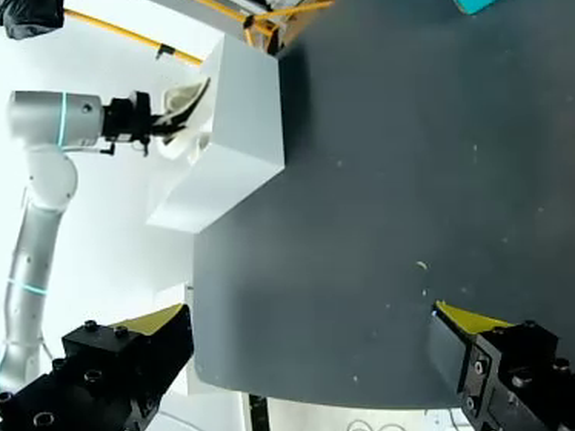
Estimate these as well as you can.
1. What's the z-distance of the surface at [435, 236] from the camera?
About 0.306 meters.
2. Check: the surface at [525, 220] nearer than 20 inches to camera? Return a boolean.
true
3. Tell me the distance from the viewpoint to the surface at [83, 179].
The camera is 1.450 meters from the surface at [83, 179].
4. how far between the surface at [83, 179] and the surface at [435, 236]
Just about 1.682 meters.
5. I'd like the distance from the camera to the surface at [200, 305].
It's 0.730 meters away.
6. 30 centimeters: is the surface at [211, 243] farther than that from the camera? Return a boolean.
true
